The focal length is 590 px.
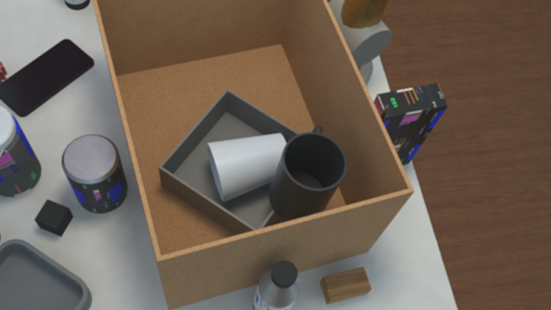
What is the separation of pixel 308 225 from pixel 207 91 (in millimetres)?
387

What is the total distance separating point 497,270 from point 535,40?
993 millimetres

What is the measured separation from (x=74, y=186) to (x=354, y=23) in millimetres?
455

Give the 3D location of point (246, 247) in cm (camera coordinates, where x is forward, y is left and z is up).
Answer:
(66.8, 3.3, -10.5)

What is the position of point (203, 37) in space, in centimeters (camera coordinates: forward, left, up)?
(95.4, 11.5, 18.9)

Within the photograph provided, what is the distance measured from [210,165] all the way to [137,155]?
0.376 feet

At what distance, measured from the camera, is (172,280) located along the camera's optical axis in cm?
68.7

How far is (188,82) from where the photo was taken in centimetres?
97.9

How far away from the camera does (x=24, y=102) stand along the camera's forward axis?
3.026ft

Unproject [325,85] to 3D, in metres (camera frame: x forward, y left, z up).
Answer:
(0.872, -0.074, 0.101)

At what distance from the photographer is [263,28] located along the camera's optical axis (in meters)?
0.983

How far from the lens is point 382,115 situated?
0.794 meters

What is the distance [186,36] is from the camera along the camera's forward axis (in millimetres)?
938

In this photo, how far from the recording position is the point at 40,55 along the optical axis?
966 mm

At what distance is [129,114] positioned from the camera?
3.082 feet

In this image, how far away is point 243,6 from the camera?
91.9 cm
